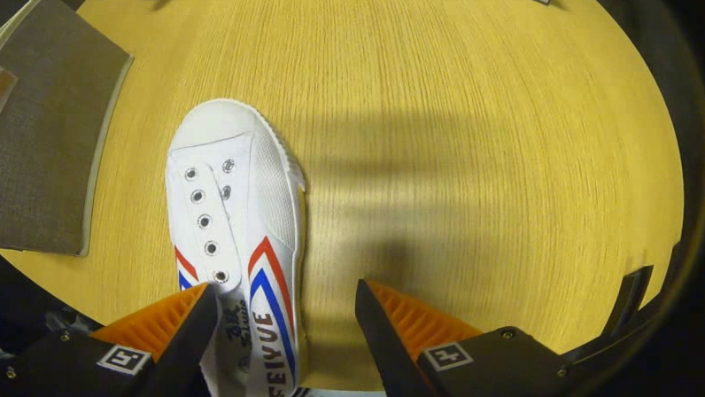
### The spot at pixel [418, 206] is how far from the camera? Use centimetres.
20.3 cm

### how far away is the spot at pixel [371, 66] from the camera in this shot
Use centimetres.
22.1 cm

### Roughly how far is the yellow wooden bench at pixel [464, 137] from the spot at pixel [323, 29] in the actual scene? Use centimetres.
17.0 cm

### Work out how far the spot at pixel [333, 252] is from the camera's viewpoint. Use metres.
0.201 m

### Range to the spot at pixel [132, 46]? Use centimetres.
25.3 cm

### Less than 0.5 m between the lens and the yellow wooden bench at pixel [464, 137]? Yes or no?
yes

